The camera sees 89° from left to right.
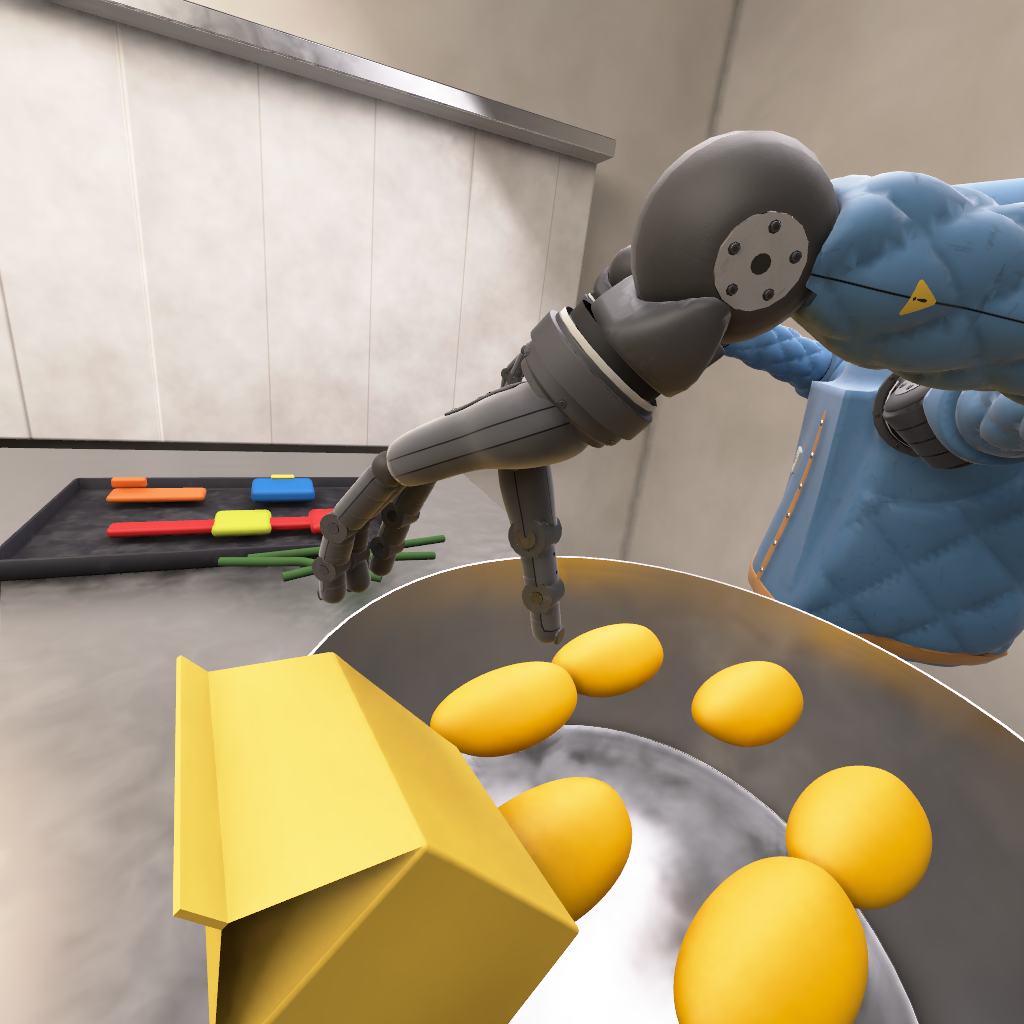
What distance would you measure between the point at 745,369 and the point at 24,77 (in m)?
2.180

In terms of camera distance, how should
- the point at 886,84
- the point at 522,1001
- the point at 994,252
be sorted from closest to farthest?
the point at 994,252 → the point at 522,1001 → the point at 886,84

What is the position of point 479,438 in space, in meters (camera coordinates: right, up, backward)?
(-0.014, 0.032, -0.221)

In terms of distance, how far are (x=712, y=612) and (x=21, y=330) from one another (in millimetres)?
1773

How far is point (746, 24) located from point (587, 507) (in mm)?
1911

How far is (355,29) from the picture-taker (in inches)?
58.86

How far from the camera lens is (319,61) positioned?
1304mm

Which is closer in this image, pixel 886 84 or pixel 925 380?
pixel 925 380

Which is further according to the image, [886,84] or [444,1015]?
[886,84]

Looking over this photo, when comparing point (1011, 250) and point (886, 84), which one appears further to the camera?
point (886, 84)

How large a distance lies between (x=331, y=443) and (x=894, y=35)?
2029 millimetres

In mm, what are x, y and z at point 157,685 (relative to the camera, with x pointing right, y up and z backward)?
(-414, -203, -601)

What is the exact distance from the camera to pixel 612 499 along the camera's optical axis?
2.486 m

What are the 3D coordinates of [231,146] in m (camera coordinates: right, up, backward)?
(-0.747, 0.974, -1.369)

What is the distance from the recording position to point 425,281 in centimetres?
167.8

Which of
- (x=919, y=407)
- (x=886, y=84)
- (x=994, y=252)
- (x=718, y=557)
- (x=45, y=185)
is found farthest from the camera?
(x=718, y=557)

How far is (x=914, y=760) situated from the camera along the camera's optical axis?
1.471 ft

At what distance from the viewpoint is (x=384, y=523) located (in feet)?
1.044

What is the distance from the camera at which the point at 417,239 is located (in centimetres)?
162.5

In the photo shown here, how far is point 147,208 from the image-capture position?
1.346 m

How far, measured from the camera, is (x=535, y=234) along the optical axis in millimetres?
1765

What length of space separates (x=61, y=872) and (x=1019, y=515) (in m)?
1.010

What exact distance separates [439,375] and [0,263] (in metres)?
1.151
